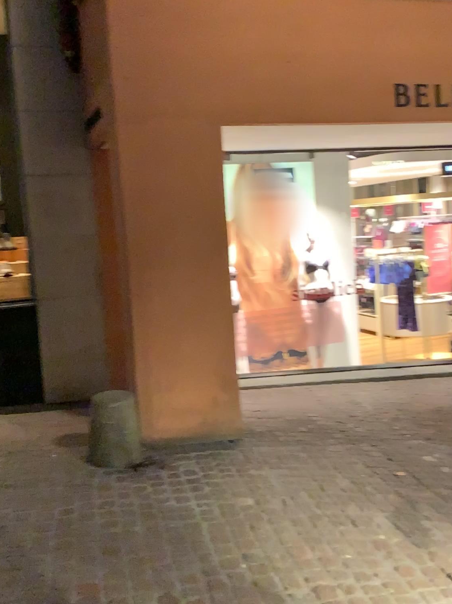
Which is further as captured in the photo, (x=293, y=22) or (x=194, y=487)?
(x=293, y=22)

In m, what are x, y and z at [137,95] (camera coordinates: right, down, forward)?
(-0.58, -1.35, 4.13)

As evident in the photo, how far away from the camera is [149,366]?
14.2 feet

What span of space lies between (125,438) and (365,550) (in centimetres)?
165

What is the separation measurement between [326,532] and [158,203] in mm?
2284

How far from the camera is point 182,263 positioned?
4.34 m

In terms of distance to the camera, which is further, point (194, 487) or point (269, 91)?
point (269, 91)

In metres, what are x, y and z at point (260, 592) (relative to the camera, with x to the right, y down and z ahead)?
(0.14, 1.19, 2.68)

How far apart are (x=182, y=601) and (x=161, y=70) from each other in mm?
3145

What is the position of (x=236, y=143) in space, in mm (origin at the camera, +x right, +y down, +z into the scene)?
(78, -1169, 4659)

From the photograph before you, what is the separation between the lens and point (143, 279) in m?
4.26

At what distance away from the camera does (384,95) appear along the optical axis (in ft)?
15.6

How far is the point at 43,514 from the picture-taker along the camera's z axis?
3.34 metres

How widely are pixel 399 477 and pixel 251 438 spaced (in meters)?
1.10

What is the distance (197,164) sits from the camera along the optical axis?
4.32m

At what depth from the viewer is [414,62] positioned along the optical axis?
4.75m

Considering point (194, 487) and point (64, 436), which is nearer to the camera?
point (194, 487)

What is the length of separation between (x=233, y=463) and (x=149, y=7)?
2.99 meters

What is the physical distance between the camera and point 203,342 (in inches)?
175

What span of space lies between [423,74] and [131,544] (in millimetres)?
3893

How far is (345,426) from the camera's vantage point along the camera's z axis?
4.81m
